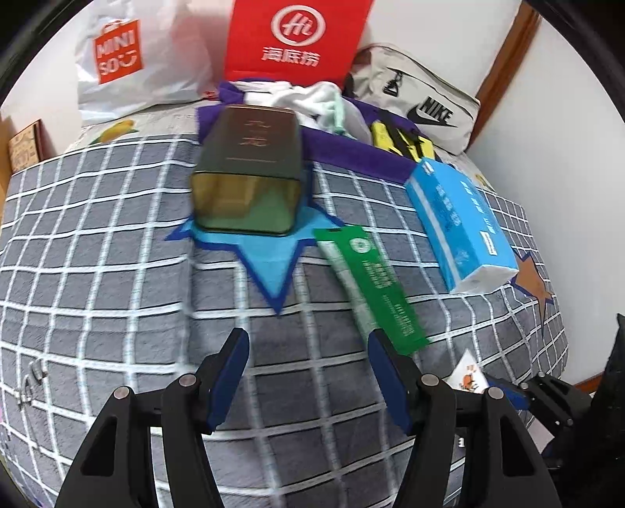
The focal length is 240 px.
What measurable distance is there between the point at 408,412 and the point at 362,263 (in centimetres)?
14.6

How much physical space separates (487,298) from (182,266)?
0.307 m

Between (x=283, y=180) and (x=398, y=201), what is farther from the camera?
(x=398, y=201)

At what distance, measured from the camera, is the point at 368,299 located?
179 mm

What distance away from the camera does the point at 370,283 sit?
18.9 cm

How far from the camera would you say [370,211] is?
23.9 cm

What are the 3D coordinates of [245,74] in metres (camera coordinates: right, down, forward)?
(-0.113, -0.351, 0.309)

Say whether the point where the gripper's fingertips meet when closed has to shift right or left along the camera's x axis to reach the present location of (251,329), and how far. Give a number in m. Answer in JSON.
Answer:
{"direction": "left", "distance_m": 0.037}

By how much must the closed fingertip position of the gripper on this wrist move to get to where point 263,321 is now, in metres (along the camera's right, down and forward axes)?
(-0.029, -0.002, 0.023)

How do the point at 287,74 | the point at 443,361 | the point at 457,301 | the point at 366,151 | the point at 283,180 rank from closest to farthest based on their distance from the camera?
the point at 283,180, the point at 443,361, the point at 457,301, the point at 366,151, the point at 287,74

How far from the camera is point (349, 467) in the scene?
11.6 centimetres

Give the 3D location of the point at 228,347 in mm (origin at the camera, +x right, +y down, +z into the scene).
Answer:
(-34, 32, 94)

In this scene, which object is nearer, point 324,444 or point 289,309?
point 324,444

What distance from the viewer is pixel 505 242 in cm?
19.5

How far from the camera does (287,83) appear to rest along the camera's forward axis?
0.270m

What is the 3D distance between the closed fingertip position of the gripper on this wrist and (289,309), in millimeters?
36

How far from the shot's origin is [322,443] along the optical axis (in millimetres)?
122

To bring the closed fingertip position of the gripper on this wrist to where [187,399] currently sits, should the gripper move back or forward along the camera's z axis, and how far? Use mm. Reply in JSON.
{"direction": "back", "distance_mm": 69}

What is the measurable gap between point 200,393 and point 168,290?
9.7 centimetres

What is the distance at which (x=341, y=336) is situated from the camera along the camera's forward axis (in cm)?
16.1

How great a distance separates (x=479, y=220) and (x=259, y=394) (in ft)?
0.815

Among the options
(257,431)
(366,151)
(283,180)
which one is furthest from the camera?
(366,151)

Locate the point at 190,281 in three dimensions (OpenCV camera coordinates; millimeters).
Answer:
(-82, 7, 152)

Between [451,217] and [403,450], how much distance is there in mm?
213

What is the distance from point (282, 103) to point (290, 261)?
19.9 centimetres

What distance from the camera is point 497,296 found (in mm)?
230

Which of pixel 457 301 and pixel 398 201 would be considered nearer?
pixel 457 301
